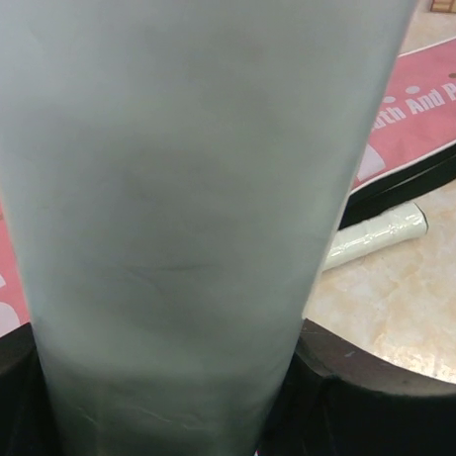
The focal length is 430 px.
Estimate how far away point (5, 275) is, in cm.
39.7
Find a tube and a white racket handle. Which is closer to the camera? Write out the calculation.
Tube: at (177, 113), depth: about 5.1 cm
White racket handle: at (399, 225), depth: about 34.4 cm
Comparison: 5.1 < 34.4
Closer: tube
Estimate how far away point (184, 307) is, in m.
0.067
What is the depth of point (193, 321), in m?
0.069
